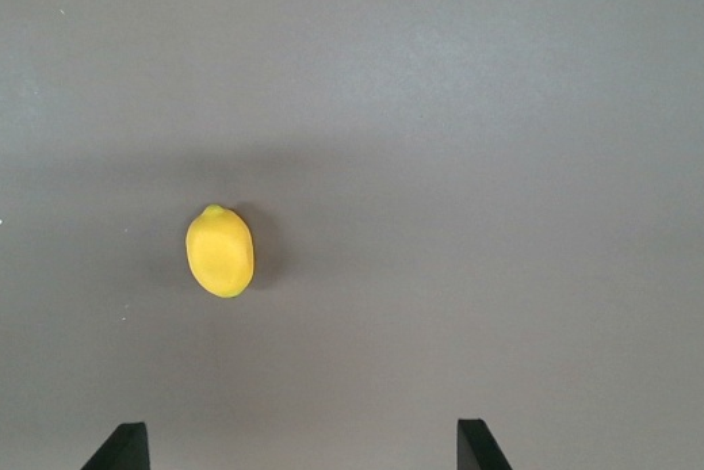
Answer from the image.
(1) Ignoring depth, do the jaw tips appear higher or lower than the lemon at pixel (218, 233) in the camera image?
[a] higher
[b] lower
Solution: [b]
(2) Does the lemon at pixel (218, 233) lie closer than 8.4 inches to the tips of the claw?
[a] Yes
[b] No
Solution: [b]
